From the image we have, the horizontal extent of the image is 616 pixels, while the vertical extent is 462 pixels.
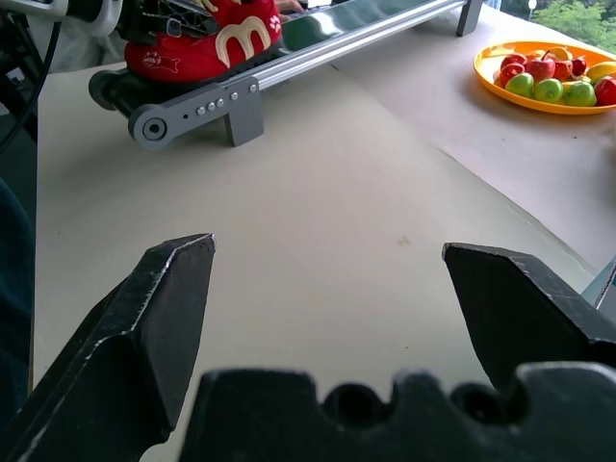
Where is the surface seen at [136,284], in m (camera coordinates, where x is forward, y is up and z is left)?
(0.067, -0.010, 0.030)

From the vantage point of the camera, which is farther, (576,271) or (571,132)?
(571,132)

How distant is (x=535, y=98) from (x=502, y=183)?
16.7 centimetres

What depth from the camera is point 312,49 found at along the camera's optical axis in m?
0.434

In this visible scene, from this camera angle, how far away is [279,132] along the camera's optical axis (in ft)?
1.434

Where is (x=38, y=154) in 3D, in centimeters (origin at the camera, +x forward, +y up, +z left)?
(41.3, 8.3, 29.3)

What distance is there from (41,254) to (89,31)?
0.600ft

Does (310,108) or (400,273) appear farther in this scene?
(310,108)

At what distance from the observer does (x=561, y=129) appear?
16.97 inches

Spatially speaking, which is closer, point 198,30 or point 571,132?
point 198,30

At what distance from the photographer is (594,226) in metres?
0.323

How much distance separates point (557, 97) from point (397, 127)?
19.4cm

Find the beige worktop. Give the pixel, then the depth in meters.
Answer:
[318, 241], 0.319 meters

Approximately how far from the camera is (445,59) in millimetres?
571

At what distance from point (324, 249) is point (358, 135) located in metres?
0.178

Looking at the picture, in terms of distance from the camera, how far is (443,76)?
532 mm

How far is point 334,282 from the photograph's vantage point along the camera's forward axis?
0.287m

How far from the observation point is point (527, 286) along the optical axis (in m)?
0.070
